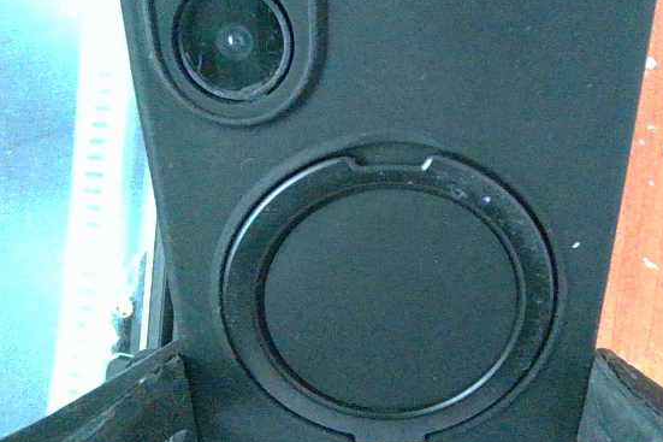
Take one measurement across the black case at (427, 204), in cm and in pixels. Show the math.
Actual span ≈ 7.1 cm
Endpoints: (158, 204), (619, 204)
Apparent span = 619 − 158 = 461 px
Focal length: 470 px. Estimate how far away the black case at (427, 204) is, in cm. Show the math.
Distance = focal length × actual span ÷ apparent span = 470 × 7.1 ÷ 461 = 7.2 cm
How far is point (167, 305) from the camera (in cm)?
29.0
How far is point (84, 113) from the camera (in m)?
0.309
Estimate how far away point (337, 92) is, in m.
0.065
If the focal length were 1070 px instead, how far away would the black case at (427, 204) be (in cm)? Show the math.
Distance = focal length × actual span ÷ apparent span = 1070 × 7.1 ÷ 461 = 16.5 cm
